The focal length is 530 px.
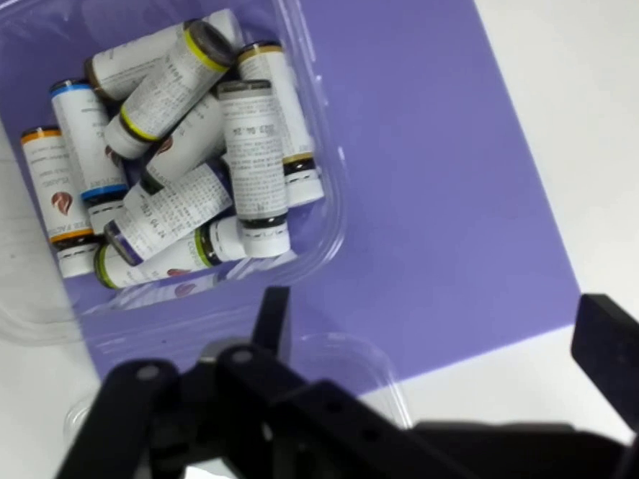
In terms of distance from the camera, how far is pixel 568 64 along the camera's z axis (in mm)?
252

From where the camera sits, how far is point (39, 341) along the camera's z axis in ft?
1.03

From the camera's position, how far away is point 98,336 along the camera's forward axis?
12.10 inches

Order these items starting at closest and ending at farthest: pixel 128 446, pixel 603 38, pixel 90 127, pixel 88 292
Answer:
pixel 128 446, pixel 603 38, pixel 90 127, pixel 88 292

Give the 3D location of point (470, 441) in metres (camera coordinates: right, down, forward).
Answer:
(0.027, 0.036, 0.092)

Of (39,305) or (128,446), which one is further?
(39,305)

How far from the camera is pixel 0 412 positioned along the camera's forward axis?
1.060 ft

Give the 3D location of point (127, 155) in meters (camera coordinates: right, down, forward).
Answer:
(-0.099, -0.044, 0.278)

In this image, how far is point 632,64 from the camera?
24.7 cm

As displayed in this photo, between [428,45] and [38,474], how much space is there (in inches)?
13.04

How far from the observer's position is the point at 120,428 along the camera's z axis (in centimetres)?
9.3

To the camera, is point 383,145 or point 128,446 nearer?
point 128,446

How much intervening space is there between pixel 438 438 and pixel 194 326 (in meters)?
0.22

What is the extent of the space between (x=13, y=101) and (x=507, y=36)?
271mm

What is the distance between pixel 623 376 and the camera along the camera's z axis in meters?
0.13

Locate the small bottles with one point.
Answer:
(254,160)

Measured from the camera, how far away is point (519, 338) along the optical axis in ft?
0.87

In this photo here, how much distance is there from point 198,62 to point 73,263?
124 millimetres
